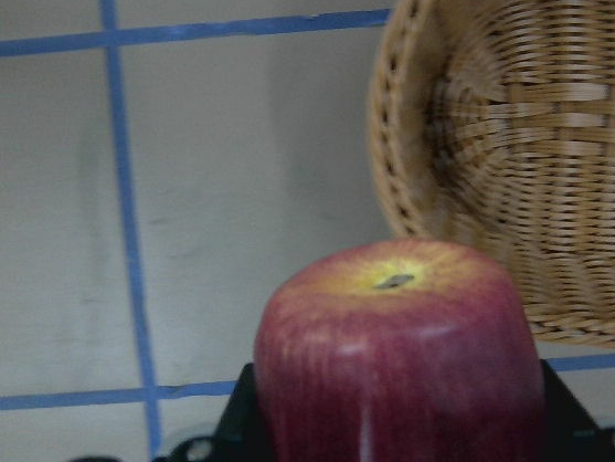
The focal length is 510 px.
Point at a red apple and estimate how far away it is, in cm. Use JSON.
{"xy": [395, 354], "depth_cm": 11.6}
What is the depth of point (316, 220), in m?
0.34
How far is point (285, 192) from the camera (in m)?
0.33
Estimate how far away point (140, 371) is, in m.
0.35
